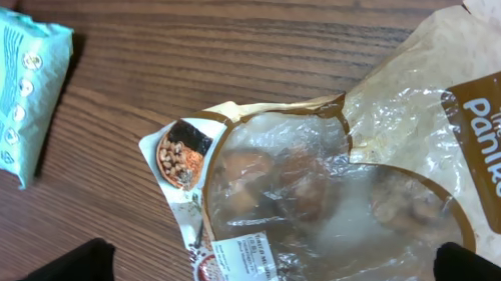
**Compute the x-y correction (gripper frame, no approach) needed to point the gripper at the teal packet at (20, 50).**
17.5 centimeters to the left, 3.5 centimeters up

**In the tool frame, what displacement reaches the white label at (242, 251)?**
2.1 centimeters to the left, 5.7 centimeters down, 6.2 centimeters forward

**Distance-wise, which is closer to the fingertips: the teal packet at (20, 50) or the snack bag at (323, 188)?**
the snack bag

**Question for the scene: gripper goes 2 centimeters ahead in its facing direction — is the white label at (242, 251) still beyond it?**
yes

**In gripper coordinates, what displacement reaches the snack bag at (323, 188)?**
2.2 centimeters to the right, 2.5 centimeters down, 7.4 centimeters forward

